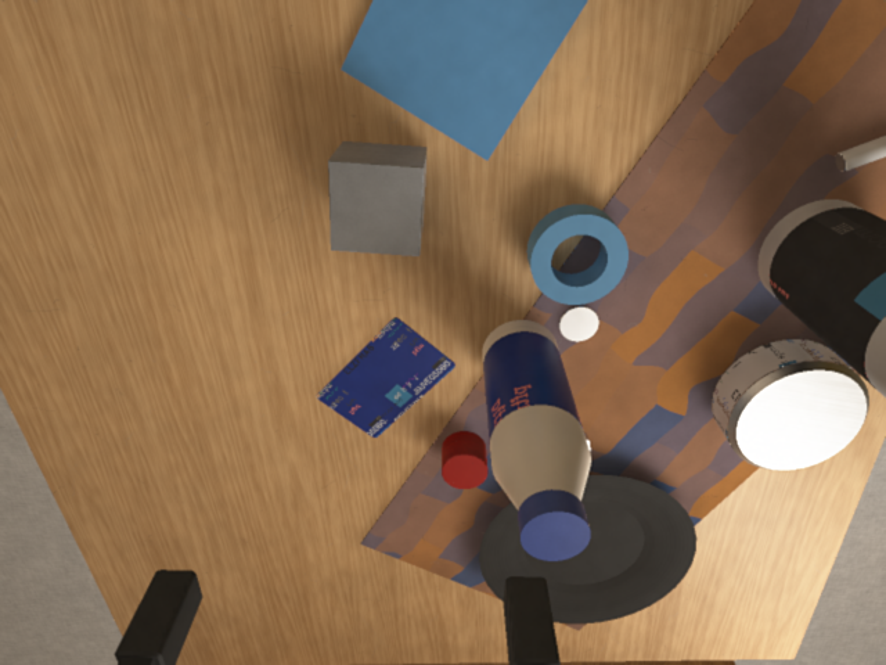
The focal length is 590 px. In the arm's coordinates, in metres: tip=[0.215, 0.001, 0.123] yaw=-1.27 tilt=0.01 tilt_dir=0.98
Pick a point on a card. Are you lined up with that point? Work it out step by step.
Card: at (385, 378)
Where the gripper would land: (411, 242)
Error right in the image ~ -0.020 m
Error up in the image ~ -0.115 m
Image right, in the arm's axes = (cos(yaw), sin(yaw)) = (cos(-1.27), sin(-1.27)) = (0.296, -0.955)
Image up, in the arm's axes = (-sin(yaw), cos(yaw)) = (0.955, 0.296)
Move = error right * image right + error up * image up = -0.020 * (0.296, -0.955) + (-0.115) * (0.955, 0.296) = (-0.116, -0.015) m
Goal = tip + move = (0.215, 0.001) + (-0.116, -0.015) = (0.099, -0.014) m
Length of the move = sqrt((-0.116)**2 + (-0.015)**2) = 0.117 m
Lined up (within 0.02 m)? 0.117 >= 0.02, so no
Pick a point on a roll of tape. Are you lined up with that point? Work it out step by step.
Roll of tape: at (590, 277)
Where the gripper would land: (411, 242)
Error right in the image ~ 0.103 m
Error up in the image ~ -0.032 m
Image right, in the arm's axes = (cos(yaw), sin(yaw)) = (cos(-1.27), sin(-1.27)) = (0.296, -0.955)
Image up, in the arm's axes = (-sin(yaw), cos(yaw)) = (0.955, 0.296)
Move = error right * image right + error up * image up = 0.103 * (0.296, -0.955) + (-0.032) * (0.955, 0.296) = (0.000, -0.108) m
Goal = tip + move = (0.215, 0.001) + (0.000, -0.108) = (0.215, -0.107) m
Length of the move = sqrt(0.000**2 + (-0.108)**2) = 0.108 m
Lined up (within 0.02 m)? 0.108 >= 0.02, so no
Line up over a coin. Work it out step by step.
Coin: at (579, 323)
Where the gripper would land: (411, 242)
Error right in the image ~ 0.104 m
Error up in the image ~ -0.068 m
Image right, in the arm's axes = (cos(yaw), sin(yaw)) = (cos(-1.27), sin(-1.27)) = (0.296, -0.955)
Image up, in the arm's axes = (-sin(yaw), cos(yaw)) = (0.955, 0.296)
Move = error right * image right + error up * image up = 0.104 * (0.296, -0.955) + (-0.068) * (0.955, 0.296) = (-0.034, -0.119) m
Goal = tip + move = (0.215, 0.001) + (-0.034, -0.119) = (0.181, -0.118) m
Length of the move = sqrt((-0.034)**2 + (-0.119)**2) = 0.124 m
Already lined up (within 0.02 m)? 0.124 >= 0.02, so no
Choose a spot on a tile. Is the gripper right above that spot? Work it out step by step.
Tile: at (460, 60)
Where the gripper would land: (411, 242)
Error right in the image ~ 0.023 m
Error up in the image ~ 0.082 m
Image right, in the arm's axes = (cos(yaw), sin(yaw)) = (cos(-1.27), sin(-1.27)) = (0.296, -0.955)
Image up, in the arm's axes = (-sin(yaw), cos(yaw)) = (0.955, 0.296)
Move = error right * image right + error up * image up = 0.023 * (0.296, -0.955) + 0.082 * (0.955, 0.296) = (0.085, 0.002) m
Goal = tip + move = (0.215, 0.001) + (0.085, 0.002) = (0.300, 0.003) m
Length of the move = sqrt(0.085**2 + 0.002**2) = 0.085 m
Lined up (within 0.02 m)? 0.085 >= 0.02, so no
